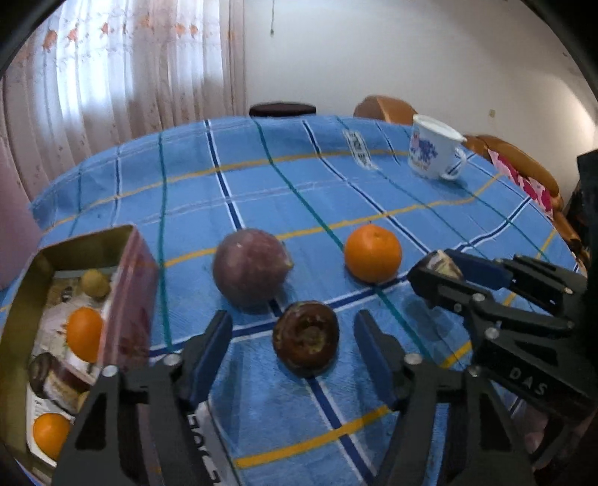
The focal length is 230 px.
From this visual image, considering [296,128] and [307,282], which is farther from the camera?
[296,128]

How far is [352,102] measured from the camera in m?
1.938

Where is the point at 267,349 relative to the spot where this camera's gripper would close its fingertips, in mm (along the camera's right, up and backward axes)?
(-15, -23, -2)

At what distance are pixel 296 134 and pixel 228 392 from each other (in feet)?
1.130

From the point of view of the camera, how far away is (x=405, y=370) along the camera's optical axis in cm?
7.0

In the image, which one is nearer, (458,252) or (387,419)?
(387,419)

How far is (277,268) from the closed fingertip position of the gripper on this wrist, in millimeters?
29

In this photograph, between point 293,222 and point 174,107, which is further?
point 174,107

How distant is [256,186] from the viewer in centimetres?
26.8

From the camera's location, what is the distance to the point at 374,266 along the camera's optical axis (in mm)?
158

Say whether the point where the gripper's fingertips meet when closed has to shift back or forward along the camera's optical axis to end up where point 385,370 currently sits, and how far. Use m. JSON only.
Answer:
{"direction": "back", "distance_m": 0.058}

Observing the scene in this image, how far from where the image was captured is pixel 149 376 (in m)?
0.063

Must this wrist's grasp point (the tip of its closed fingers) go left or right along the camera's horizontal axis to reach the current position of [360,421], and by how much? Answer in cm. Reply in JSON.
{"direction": "right", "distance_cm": 3.9}

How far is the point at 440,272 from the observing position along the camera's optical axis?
12.0 cm

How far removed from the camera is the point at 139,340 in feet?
0.374

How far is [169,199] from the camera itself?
0.817 ft

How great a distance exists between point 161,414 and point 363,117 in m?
1.865

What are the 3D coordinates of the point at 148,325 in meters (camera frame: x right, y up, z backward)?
(-0.100, -0.048, -0.131)

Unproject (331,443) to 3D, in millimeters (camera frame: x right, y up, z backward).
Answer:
(21, -100, -91)

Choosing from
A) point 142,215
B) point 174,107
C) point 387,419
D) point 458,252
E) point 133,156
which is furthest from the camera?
point 174,107

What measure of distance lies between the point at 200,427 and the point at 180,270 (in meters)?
0.122

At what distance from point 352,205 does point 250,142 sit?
0.181 m

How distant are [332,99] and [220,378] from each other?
8.346 feet

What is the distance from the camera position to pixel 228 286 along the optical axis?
5.12 inches

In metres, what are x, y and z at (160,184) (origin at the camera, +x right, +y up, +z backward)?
(-0.184, 0.099, -0.268)

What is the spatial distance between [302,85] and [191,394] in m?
2.574

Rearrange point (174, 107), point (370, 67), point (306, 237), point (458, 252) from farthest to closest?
point (370, 67), point (174, 107), point (306, 237), point (458, 252)
